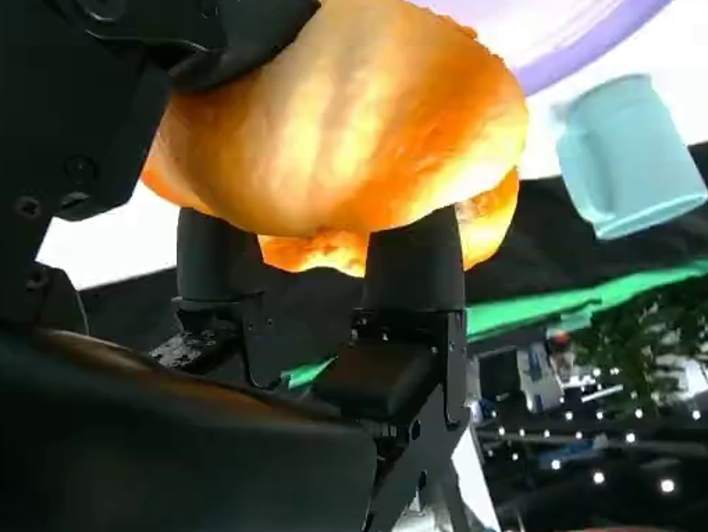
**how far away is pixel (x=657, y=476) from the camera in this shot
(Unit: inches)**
184.7 inches

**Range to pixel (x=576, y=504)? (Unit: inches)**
188.8 inches

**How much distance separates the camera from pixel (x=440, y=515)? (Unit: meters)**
1.327 meters

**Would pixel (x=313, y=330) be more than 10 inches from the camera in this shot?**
yes

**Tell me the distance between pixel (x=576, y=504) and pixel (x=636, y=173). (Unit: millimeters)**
5324 millimeters

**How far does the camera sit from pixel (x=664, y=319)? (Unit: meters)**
3.529 meters

